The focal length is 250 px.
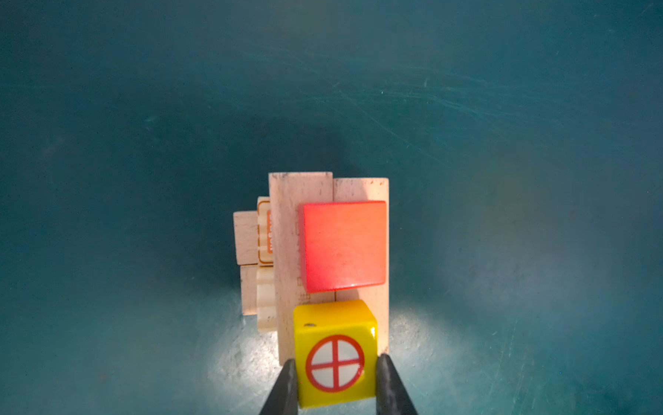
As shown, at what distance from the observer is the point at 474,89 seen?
0.523 feet

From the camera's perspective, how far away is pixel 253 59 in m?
0.131

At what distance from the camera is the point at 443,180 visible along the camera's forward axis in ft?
0.520

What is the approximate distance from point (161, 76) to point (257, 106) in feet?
0.146

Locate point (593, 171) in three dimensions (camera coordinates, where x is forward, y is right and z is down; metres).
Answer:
(0.184, 0.193, -0.025)

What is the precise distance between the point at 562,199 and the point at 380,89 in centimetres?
15.4

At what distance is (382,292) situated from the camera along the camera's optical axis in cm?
10.4

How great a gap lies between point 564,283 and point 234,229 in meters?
0.236

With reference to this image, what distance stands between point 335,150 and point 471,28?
0.361 feet

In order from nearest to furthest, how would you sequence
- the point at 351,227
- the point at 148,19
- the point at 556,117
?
the point at 351,227, the point at 148,19, the point at 556,117

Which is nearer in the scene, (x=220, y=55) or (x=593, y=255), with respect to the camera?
(x=220, y=55)

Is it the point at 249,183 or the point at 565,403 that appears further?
the point at 565,403

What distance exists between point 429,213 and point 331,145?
73mm

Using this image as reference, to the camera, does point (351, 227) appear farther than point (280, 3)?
No

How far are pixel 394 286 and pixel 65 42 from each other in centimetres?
19.8

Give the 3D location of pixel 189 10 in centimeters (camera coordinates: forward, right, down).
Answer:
(12.4, -6.7, -8.6)

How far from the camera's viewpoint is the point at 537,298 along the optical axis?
180mm

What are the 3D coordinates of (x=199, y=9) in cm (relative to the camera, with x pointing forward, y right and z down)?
(12.5, -6.3, -8.8)

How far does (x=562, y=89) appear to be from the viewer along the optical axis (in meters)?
0.173

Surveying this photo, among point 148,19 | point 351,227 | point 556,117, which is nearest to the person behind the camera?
point 351,227

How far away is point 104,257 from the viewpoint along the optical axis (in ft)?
0.398

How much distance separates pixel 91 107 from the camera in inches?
4.65

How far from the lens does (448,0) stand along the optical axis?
152 mm
